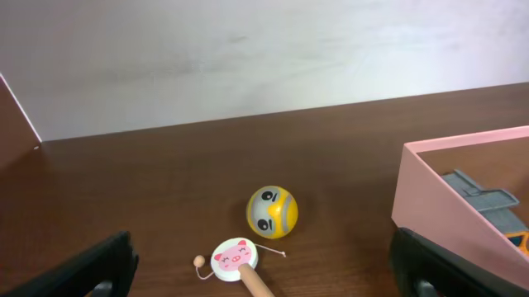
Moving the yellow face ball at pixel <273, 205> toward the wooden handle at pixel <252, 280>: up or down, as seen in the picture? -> Down
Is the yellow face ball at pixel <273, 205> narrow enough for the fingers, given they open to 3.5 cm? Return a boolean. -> False
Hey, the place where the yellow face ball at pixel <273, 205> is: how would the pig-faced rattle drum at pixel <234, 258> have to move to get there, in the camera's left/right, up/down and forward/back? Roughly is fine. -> 4 cm right, then 6 cm up, then 0 cm forward
